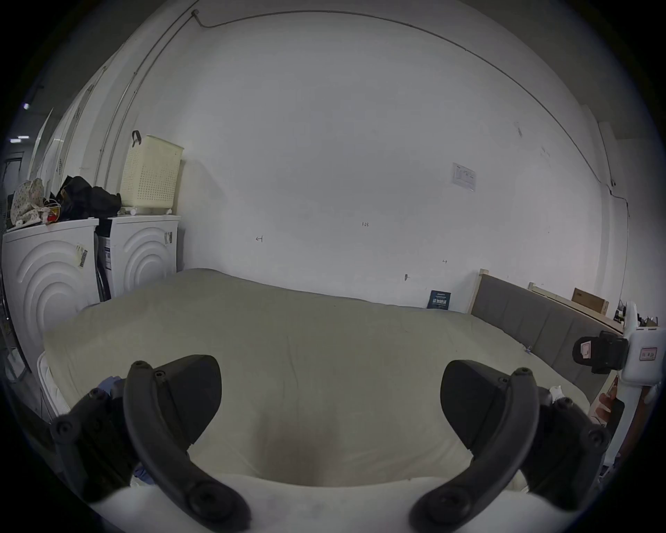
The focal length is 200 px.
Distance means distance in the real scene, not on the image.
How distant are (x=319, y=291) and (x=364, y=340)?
0.582m

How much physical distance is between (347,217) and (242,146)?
85.0 cm

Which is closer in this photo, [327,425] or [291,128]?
[327,425]

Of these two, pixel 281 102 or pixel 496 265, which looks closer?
pixel 281 102

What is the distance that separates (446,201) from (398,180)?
37.8 centimetres

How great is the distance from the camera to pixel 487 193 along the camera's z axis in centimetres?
113.4

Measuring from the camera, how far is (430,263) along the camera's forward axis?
123.0cm

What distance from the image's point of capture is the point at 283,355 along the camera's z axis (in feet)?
1.763

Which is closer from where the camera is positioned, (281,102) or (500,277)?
(281,102)

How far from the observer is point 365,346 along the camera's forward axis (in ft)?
2.219

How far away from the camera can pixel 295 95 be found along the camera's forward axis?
0.986 metres

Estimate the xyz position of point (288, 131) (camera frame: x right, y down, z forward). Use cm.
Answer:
(-28.7, -86.6, 104.6)

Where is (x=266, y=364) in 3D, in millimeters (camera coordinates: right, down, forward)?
(-183, 267, 480)

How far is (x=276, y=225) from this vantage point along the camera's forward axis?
116.5cm

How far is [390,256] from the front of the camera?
1.217 metres

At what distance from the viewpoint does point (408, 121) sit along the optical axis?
103.7 cm

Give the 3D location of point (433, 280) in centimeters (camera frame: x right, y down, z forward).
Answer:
(69.4, 9.2, 125.4)

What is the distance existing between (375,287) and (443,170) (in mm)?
938

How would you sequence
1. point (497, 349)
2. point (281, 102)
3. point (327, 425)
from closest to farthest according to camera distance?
point (327, 425)
point (497, 349)
point (281, 102)

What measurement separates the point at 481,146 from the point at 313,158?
1.322 meters

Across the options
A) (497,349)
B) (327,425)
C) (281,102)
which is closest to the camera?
(327,425)

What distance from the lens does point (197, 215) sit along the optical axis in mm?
1136

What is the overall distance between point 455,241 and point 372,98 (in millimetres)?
1148
